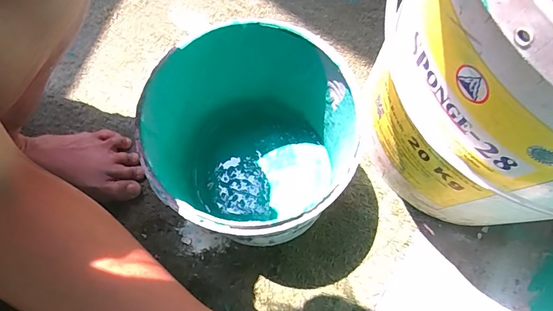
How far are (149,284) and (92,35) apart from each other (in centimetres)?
44.6

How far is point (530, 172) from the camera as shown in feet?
0.827

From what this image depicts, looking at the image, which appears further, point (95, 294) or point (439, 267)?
point (439, 267)

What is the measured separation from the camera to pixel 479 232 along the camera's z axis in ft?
1.533

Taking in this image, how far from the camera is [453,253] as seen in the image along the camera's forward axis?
0.464 metres

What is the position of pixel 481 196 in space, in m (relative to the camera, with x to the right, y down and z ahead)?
(0.177, 0.036, 0.329)

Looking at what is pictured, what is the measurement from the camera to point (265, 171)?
0.482 meters

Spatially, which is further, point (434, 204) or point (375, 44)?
point (375, 44)

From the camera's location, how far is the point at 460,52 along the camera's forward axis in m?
0.233

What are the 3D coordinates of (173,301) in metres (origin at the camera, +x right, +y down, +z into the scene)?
(-0.064, 0.091, 0.237)

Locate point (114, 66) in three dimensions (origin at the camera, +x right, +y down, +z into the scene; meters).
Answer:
(-0.229, -0.126, 0.538)

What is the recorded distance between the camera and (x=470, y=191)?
1.087 ft

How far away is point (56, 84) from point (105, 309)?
407mm

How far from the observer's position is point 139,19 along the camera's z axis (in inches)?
21.79

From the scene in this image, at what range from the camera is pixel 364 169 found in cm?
48.6

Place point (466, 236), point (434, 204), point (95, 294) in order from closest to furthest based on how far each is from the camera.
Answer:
point (95, 294) → point (434, 204) → point (466, 236)

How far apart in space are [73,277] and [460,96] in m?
0.266

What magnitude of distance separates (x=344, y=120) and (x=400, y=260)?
203mm

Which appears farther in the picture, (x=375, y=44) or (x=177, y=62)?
(x=375, y=44)

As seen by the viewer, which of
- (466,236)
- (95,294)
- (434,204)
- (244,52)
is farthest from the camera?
(466,236)

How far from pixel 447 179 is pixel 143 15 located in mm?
465

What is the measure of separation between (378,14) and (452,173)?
0.305m

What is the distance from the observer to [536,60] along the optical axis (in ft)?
0.553
